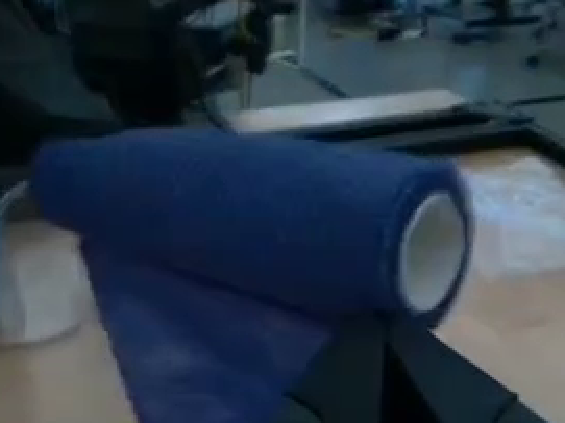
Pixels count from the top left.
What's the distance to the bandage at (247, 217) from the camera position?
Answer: Roughly 12.0cm from the viewpoint.
